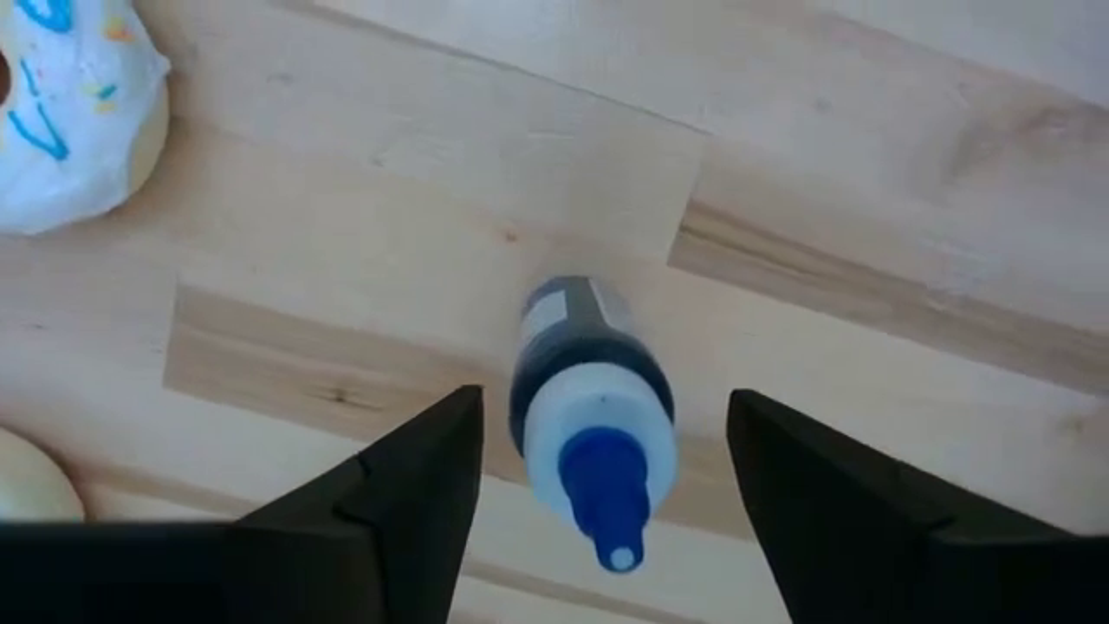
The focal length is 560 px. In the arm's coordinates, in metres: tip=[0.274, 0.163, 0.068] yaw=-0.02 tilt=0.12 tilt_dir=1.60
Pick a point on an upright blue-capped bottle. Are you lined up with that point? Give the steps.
Upright blue-capped bottle: at (588, 408)
Going straight down, the gripper lands at: (610, 410)
Offset right in the image ~ -0.005 m
Offset up in the image ~ 0.005 m
Image right, in the arm's axes = (cos(yaw), sin(yaw)) = (cos(-0.02), sin(-0.02)) = (1.000, -0.020)
Image up, in the arm's axes = (-sin(yaw), cos(yaw)) = (0.020, 1.000)
Move = offset right * image right + offset up * image up = -0.005 * (1.000, -0.020) + 0.005 * (0.020, 1.000) = (-0.005, 0.005) m
Target = tip + move = (0.274, 0.163) + (-0.005, 0.005) = (0.269, 0.168) m
Distance to move = sqrt((-0.005)**2 + 0.005**2) = 0.007 m
Lined up (within 0.02 m)? 0.007 < 0.02, so yes
